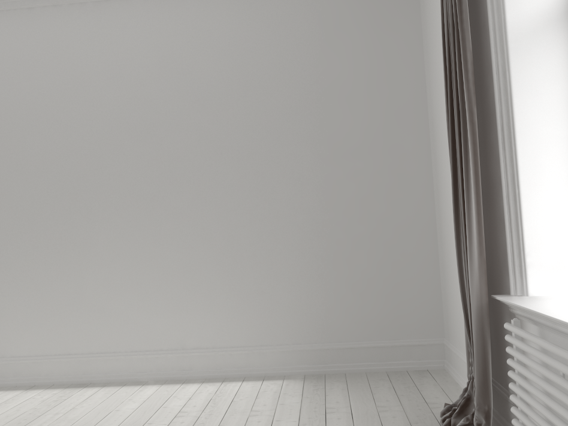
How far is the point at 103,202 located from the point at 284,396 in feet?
6.43

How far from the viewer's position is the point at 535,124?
2.29 meters

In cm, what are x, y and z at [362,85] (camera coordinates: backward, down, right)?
(-389, -93, 58)

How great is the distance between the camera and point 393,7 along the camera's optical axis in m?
3.90

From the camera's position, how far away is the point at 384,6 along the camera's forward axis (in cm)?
390

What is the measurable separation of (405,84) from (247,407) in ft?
8.08

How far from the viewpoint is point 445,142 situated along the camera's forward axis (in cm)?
339

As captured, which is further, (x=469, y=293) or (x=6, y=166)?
(x=6, y=166)

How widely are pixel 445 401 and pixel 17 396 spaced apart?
9.38 ft

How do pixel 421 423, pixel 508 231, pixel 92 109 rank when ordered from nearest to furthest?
pixel 508 231, pixel 421 423, pixel 92 109

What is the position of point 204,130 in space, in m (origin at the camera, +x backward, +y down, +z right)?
(-3.96, -0.62, -0.60)

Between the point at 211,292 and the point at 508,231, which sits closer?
the point at 508,231

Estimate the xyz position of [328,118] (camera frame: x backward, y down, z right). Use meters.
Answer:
(-3.90, -0.69, 0.32)

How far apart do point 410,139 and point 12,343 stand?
334 cm

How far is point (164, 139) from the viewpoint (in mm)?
3980

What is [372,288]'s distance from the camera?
382 cm

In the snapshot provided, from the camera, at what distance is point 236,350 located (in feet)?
12.7

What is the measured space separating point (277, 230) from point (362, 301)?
31.1 inches

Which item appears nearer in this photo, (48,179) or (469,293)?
(469,293)

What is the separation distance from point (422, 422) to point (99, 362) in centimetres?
240

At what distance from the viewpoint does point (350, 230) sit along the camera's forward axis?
385 cm

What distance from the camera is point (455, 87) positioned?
2.55 metres

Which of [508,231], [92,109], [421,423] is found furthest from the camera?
[92,109]
